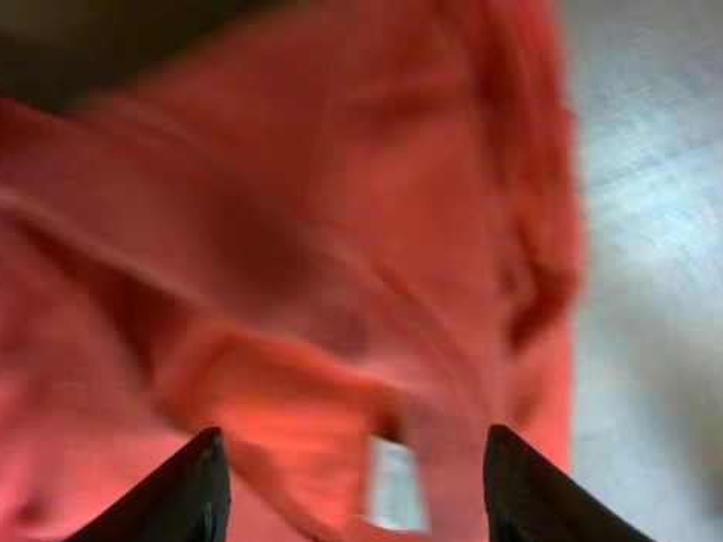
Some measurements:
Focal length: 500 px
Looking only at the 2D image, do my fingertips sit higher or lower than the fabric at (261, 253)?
lower
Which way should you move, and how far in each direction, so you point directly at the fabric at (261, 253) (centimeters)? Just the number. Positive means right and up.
-2.2, +2.6
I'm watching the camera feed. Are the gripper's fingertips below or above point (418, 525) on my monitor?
above
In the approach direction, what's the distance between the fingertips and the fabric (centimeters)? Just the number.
3.6
